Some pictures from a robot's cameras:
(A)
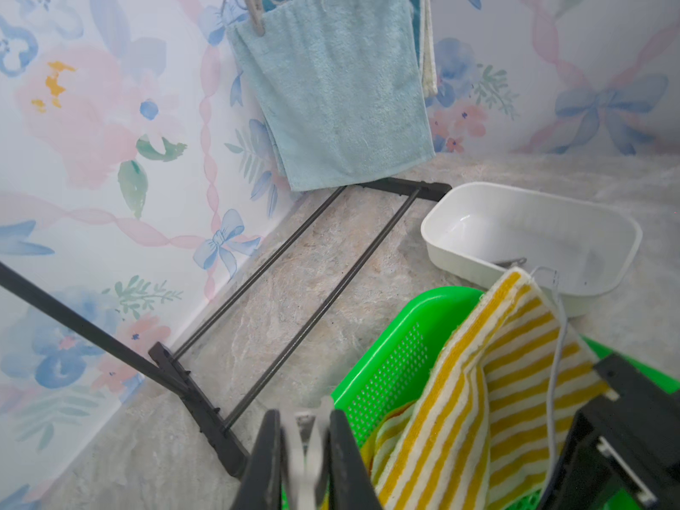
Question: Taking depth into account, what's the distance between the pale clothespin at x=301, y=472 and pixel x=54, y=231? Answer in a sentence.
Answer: They're about 20.6 in apart.

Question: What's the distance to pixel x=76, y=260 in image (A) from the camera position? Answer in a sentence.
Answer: The depth is 16.1 in.

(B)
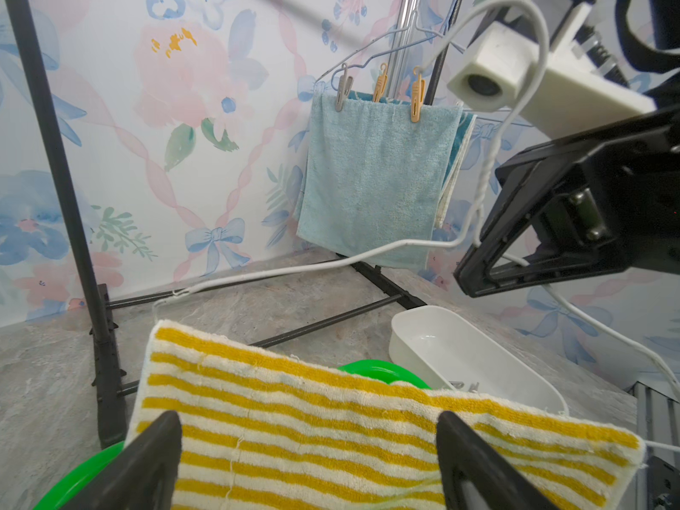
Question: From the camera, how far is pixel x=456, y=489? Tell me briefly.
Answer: Roughly 3.3 in from the viewpoint.

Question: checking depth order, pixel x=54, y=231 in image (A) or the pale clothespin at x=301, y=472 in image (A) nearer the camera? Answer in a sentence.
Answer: The pale clothespin at x=301, y=472 in image (A) sits closer.

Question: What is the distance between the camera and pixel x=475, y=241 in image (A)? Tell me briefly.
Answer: 20.5 in or so.

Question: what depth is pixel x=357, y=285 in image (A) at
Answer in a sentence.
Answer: Pixel x=357, y=285 in image (A) sits about 20.6 in away.

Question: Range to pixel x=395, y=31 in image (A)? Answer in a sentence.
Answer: The depth is 15.9 in.

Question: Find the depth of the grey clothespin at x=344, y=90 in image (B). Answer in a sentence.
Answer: It's roughly 21.9 in from the lens.

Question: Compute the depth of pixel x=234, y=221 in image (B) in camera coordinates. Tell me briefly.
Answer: Somewhere near 25.7 in.

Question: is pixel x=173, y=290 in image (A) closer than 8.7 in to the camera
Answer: Nope

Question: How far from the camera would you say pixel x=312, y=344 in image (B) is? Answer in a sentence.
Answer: It's about 19.9 in away.

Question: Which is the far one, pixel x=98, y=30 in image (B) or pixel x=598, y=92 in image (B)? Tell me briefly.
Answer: Pixel x=98, y=30 in image (B).

